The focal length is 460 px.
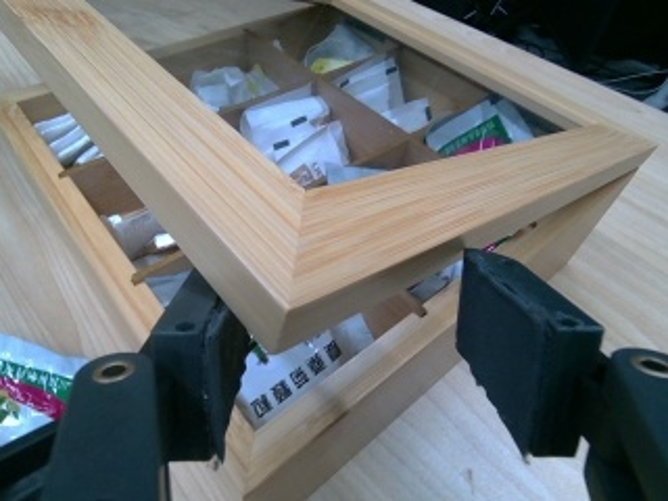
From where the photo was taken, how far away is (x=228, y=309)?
80mm

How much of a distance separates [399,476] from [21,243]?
23.8cm

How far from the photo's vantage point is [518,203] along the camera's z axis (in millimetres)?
130

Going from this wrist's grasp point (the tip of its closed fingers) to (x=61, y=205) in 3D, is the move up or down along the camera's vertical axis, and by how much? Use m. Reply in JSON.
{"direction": "up", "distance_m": 0.024}

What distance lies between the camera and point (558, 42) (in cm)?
175.2

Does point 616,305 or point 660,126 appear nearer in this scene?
point 616,305

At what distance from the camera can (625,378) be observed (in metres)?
0.06

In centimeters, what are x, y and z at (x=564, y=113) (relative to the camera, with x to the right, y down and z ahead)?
(11.8, -7.0, 23.7)

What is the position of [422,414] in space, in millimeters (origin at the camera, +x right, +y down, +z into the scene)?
(41, 76, 211)

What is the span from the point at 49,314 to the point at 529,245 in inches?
9.09

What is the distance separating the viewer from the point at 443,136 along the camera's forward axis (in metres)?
0.23

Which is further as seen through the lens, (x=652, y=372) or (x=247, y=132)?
(x=247, y=132)

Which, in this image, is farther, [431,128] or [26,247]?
[26,247]

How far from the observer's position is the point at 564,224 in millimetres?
200

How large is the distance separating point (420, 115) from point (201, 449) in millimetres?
256

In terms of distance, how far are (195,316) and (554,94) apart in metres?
0.24

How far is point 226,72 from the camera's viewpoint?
0.26m

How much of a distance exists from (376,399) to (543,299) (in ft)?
0.29

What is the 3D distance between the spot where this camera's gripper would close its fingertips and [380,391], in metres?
0.05

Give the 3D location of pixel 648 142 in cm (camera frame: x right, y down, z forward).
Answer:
(14.7, -5.0, 21.8)

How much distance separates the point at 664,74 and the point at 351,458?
2.13 m

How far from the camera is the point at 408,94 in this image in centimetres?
29.5

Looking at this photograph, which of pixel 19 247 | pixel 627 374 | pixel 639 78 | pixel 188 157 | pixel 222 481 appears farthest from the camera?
pixel 639 78

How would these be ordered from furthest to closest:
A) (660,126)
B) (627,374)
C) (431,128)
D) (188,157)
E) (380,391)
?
(660,126)
(431,128)
(380,391)
(188,157)
(627,374)

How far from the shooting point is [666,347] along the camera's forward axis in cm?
24.7

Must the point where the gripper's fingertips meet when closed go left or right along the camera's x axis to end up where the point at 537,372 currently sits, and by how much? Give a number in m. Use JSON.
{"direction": "right", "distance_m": 0.028}

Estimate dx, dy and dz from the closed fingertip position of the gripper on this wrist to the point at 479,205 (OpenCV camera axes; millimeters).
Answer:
(33, -18, 6)
